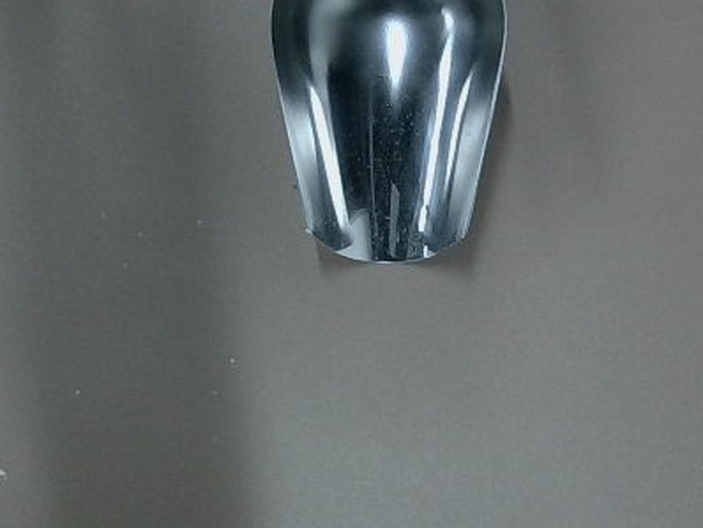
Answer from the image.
Point (361, 131) has a depth from the camera of 33.8 centimeters.
The z-distance from the camera to point (599, 394) is 36.4 centimeters.
The estimated depth of point (327, 133) from the camera is 33.9 centimeters.
The z-distance from the camera to point (583, 309) is 36.4 centimeters.
From the viewpoint of this photo, point (237, 189) is 37.2 centimeters away.
